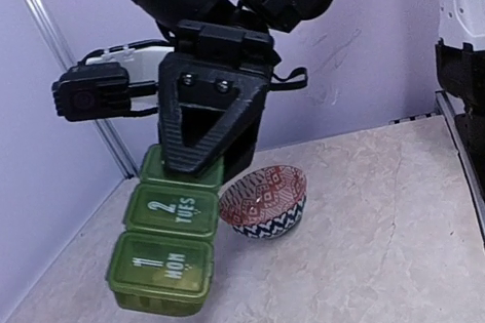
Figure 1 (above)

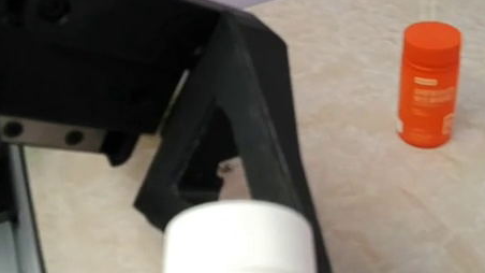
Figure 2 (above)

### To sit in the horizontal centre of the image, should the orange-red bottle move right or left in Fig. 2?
left

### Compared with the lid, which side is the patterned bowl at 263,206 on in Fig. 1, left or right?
right

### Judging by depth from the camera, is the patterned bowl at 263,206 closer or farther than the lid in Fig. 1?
farther

